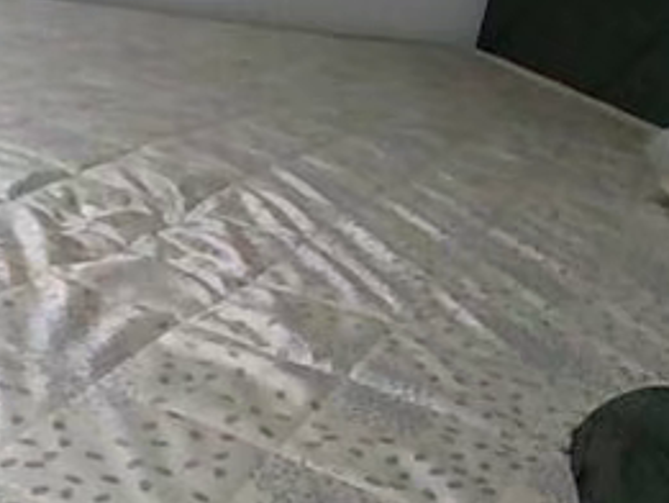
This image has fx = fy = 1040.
<question>Compute the depth of the point at (662, 445) in camera coordinates. No need to be exact.</question>
<answer>about 91 mm</answer>
<question>Tell me the distance between the camera and the point at (457, 257). No need to be exact.</question>
<answer>about 782 mm</answer>
<question>is the point at (62, 432) behind the point at (137, 157) depth-wise</question>
<answer>no</answer>
<question>For the point at (495, 275) and the point at (229, 270), which is farther from the camera?</question>
<answer>the point at (495, 275)</answer>
<question>camera to the point at (239, 481) distance pls
No need to be exact.</question>
<answer>about 436 mm</answer>
